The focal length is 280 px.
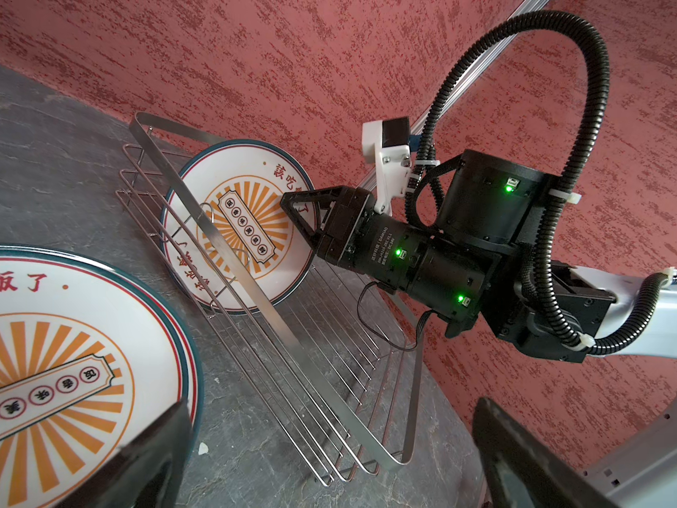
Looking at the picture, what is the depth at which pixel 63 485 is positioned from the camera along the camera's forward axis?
0.153 metres

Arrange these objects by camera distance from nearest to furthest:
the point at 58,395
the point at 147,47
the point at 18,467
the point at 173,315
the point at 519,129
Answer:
the point at 18,467 < the point at 58,395 < the point at 173,315 < the point at 147,47 < the point at 519,129

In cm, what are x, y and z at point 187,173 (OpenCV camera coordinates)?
(-17.3, -8.6, 32.1)

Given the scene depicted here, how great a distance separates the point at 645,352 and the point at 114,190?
1.811ft

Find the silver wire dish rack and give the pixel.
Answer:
[258, 308]

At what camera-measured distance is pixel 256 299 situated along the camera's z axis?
0.241m

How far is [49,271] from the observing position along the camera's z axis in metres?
0.207

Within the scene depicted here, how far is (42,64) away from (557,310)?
0.650m

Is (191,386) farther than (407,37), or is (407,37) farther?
(407,37)

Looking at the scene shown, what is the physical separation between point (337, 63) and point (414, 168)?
17.54 inches

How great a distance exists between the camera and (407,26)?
620 millimetres

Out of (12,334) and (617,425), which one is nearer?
(12,334)

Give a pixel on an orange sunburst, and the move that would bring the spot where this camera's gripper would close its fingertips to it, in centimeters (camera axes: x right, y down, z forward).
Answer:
(264, 207), offset (-8.1, -10.0, 22.9)

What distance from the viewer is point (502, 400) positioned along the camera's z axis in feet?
2.280

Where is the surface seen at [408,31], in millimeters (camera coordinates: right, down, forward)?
(154, -458, 631)

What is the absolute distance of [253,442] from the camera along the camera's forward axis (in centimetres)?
27.2

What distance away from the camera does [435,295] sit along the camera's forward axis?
9.02 inches

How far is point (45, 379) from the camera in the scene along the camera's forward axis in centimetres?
17.5

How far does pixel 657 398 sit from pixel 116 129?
3.467 ft
